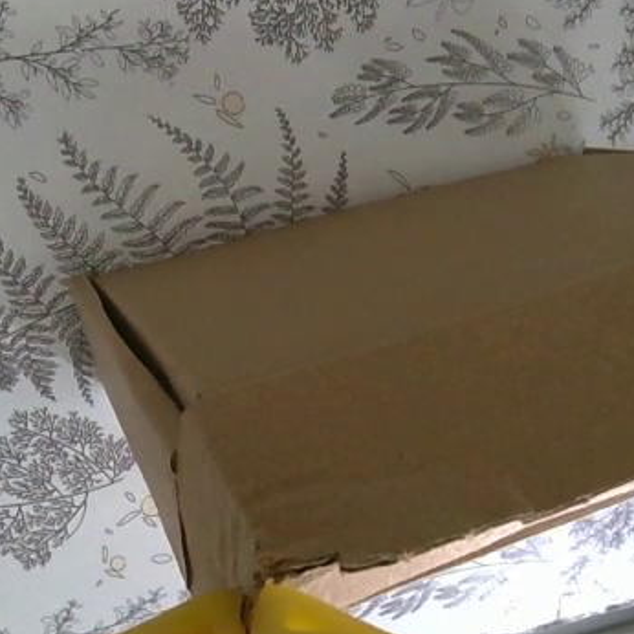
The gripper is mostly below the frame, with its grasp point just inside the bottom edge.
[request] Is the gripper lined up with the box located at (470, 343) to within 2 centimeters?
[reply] No.
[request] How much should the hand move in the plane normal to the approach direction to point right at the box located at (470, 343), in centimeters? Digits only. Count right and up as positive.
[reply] [3.6, 2.4]
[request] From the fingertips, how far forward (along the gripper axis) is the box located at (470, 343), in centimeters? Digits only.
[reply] 3.7
